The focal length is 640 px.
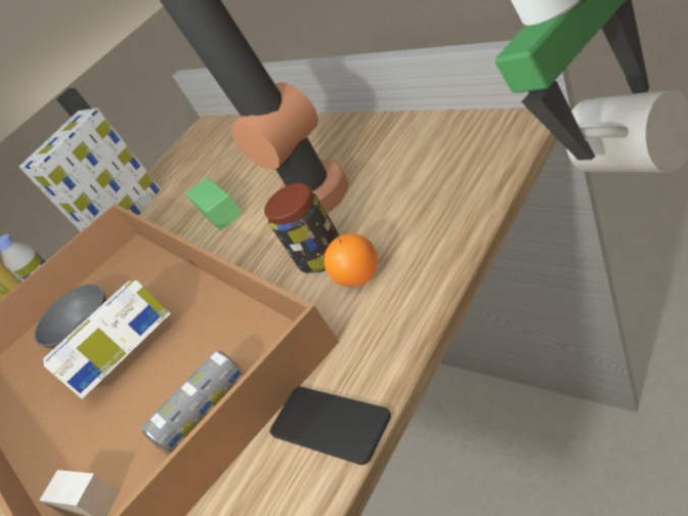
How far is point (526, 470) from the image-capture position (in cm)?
154.7

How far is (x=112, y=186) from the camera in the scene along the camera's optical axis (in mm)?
1256

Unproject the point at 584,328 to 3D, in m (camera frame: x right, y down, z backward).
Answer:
(0.525, 0.154, -1.382)

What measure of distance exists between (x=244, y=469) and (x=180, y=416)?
104 mm

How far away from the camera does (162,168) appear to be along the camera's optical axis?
4.653 feet

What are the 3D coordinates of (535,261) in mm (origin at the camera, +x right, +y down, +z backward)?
(393, 7, -1297)

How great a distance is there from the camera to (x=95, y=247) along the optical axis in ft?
3.957

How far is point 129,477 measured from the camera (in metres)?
0.816

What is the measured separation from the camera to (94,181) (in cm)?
122.6

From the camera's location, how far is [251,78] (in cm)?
92.1

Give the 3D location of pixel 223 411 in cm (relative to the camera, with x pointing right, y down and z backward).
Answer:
(-13.6, 17.4, -73.8)

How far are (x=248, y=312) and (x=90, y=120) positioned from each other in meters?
0.540

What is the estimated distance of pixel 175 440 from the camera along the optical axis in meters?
0.786

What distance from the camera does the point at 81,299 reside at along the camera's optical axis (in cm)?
111.5

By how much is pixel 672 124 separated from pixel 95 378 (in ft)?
2.575

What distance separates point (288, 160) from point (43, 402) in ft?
1.716

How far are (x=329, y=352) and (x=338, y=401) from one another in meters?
0.086
